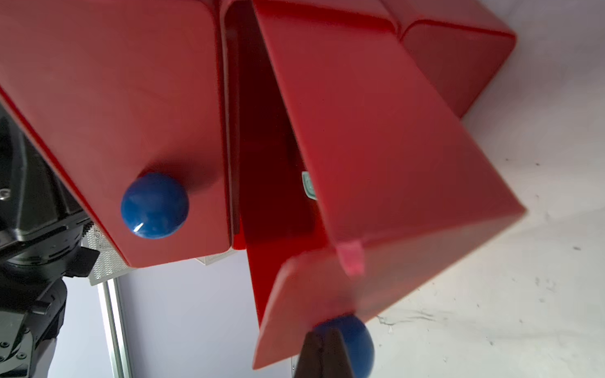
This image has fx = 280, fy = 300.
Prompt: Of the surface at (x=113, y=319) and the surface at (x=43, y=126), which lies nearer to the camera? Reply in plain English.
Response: The surface at (x=113, y=319) and the surface at (x=43, y=126) differ in depth, and the closer of them is the surface at (x=43, y=126).

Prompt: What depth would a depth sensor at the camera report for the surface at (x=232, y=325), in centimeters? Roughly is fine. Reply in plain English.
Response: Measured from the camera, the surface at (x=232, y=325) is 73 centimeters away.

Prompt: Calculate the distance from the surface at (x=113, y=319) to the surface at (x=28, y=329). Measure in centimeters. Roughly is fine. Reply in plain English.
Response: Taking depth into account, the surface at (x=113, y=319) and the surface at (x=28, y=329) are 44 centimeters apart.

